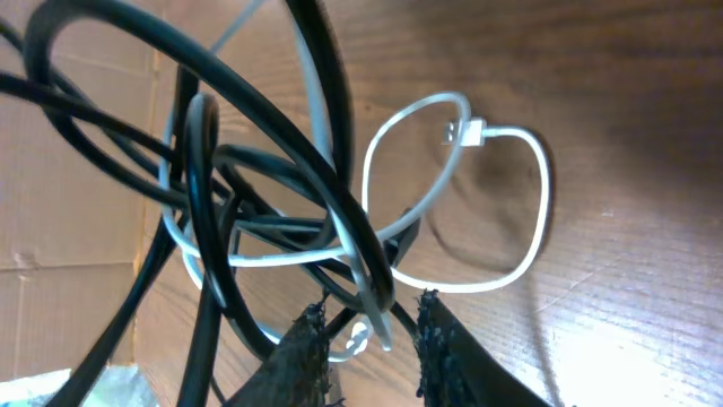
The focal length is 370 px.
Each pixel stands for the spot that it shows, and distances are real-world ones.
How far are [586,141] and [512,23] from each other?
0.08 meters

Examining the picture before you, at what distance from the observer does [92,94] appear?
26.40 inches

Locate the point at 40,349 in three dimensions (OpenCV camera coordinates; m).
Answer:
(-0.583, 0.272, 0.666)

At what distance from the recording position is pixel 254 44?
416 mm

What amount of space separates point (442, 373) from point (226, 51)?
1.649ft

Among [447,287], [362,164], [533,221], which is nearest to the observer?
[533,221]

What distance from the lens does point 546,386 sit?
16.9cm

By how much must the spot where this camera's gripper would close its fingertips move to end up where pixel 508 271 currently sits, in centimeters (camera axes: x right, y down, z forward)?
(7.7, 0.1, 9.0)

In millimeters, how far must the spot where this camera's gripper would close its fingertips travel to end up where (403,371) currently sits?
157

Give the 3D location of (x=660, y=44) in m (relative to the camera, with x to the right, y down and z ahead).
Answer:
(0.121, -0.063, 0.145)

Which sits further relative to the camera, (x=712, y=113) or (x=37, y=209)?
(x=37, y=209)

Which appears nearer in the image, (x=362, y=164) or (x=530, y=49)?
(x=530, y=49)

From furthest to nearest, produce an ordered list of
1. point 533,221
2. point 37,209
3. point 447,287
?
point 37,209
point 447,287
point 533,221

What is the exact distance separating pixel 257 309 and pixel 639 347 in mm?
322

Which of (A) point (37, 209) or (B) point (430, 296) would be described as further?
(A) point (37, 209)

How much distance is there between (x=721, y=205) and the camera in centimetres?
12.9

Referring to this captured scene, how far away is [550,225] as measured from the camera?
171mm

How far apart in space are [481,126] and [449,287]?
0.302 feet

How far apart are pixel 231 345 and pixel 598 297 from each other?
38.1cm

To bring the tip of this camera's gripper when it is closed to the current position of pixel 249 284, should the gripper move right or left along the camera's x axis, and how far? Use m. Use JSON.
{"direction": "left", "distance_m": 0.117}

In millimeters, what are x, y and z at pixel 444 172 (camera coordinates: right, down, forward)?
(49, -17, 209)

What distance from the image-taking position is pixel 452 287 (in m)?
0.21

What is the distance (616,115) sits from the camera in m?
0.15

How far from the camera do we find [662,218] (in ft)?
0.46

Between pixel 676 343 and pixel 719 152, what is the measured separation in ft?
0.24

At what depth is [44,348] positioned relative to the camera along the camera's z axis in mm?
670

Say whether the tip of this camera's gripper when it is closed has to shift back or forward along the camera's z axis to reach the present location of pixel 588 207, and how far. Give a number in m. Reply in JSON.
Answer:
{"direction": "forward", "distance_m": 0.066}
